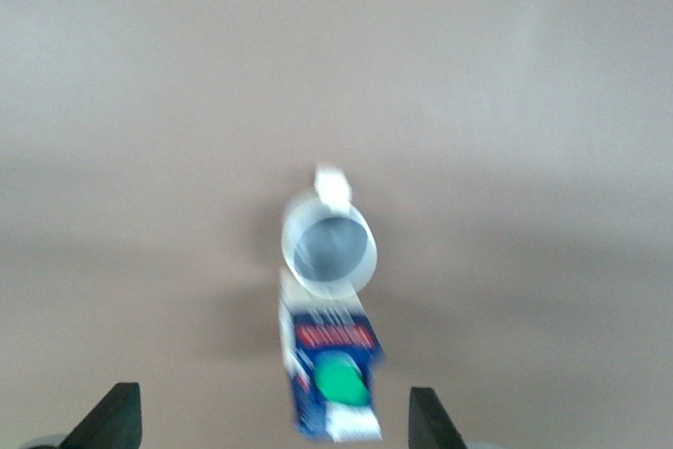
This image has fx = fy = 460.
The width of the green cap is thirty-eight millimetres.
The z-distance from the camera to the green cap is three hundred thirty millimetres.
